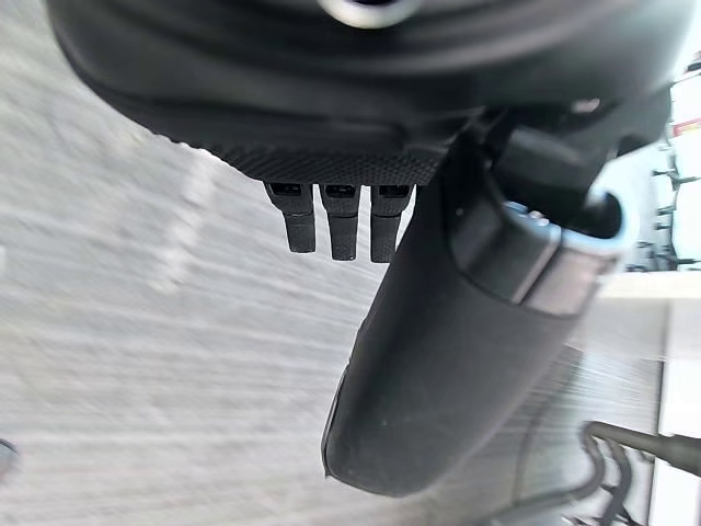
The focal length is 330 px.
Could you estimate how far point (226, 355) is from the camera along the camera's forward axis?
64.8 centimetres

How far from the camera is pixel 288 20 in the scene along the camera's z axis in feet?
0.124

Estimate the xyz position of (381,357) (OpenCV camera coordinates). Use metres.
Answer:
(0.003, 0.016, 0.067)

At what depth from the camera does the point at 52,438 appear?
1.590 ft

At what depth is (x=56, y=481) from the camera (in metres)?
0.488

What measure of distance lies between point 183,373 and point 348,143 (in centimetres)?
67.0

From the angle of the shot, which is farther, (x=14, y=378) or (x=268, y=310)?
(x=268, y=310)

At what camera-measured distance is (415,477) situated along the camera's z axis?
0.076 m

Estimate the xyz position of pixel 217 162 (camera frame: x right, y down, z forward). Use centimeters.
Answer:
(-28.5, -22.3, 63.1)

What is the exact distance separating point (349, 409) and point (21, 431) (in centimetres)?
65.6

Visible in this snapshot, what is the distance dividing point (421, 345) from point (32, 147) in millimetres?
662

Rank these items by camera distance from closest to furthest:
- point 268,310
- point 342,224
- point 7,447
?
point 342,224 < point 7,447 < point 268,310

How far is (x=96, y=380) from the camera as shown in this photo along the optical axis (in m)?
0.521

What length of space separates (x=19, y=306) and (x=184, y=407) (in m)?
0.293

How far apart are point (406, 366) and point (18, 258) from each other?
2.099 ft

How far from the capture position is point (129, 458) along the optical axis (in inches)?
21.70

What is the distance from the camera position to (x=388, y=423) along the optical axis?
0.070 metres

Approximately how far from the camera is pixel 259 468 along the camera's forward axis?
70.4cm

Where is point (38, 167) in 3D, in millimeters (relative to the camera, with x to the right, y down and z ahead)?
(-471, -161, 466)

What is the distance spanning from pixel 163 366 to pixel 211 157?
15.57 inches

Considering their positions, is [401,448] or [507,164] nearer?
[507,164]

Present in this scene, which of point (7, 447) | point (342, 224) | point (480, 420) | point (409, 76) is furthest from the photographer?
point (7, 447)

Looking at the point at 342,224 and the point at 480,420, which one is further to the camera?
the point at 342,224
